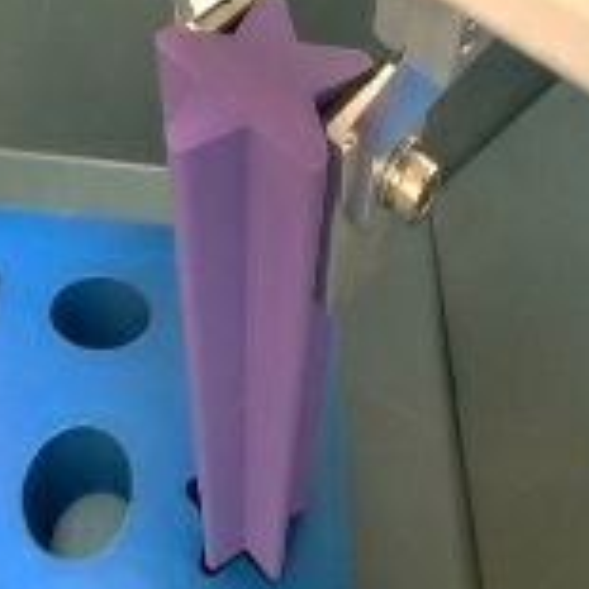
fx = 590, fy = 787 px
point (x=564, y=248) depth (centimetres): 31.5
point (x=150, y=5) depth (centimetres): 34.5
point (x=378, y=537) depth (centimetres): 29.1
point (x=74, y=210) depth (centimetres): 36.5
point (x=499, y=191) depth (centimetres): 36.0
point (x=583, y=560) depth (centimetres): 25.1
